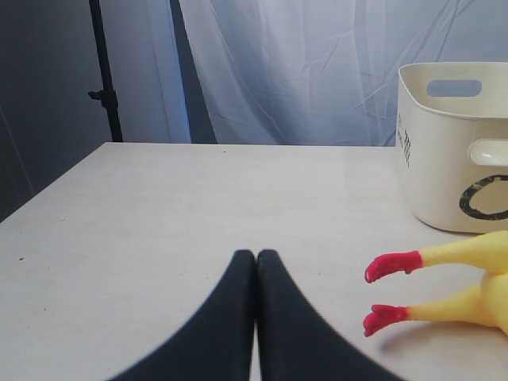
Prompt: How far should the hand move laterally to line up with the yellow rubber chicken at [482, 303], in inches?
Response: 7.1 in to the right

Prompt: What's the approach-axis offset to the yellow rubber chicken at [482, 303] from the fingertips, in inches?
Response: 6.2 in

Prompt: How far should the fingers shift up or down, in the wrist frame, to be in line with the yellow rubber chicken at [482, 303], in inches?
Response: 5.4 in down

